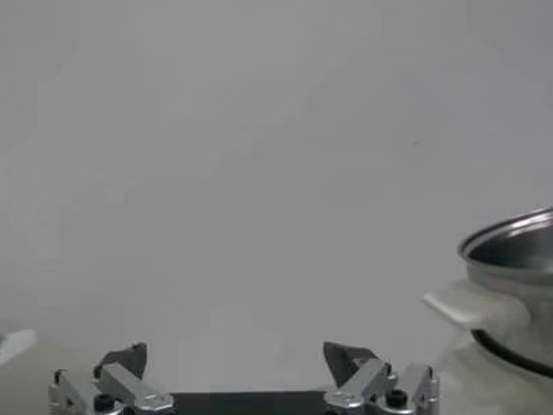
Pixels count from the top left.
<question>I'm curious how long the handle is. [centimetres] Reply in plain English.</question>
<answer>Around 7.3 centimeters, longest side.</answer>
